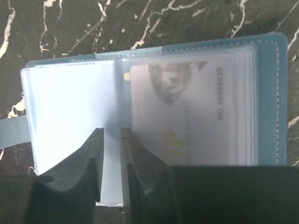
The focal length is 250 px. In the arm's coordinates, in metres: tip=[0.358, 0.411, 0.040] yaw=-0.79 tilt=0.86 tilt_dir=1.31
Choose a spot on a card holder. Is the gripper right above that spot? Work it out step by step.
Card holder: pixel (268, 99)
Spot straight below the gripper: (104, 129)
Error right in the picture ≈ 0.085 m
Error up in the picture ≈ 0.023 m
Picture right, in the arm's axes = (cos(yaw), sin(yaw)) = (cos(-0.79), sin(-0.79)) = (0.704, -0.710)
Picture up, in the arm's axes = (-sin(yaw), cos(yaw)) = (0.710, 0.704)
Move = error right × picture right + error up × picture up = 0.085 × (0.704, -0.710) + 0.023 × (0.710, 0.704) = (0.076, -0.044) m
Goal = tip + move = (0.358, 0.411) + (0.076, -0.044) = (0.434, 0.367) m
Distance to move = √(0.076² + (-0.044)²) = 0.088 m
Lined up (within 0.02 m)? 0.088 ≥ 0.02, so no
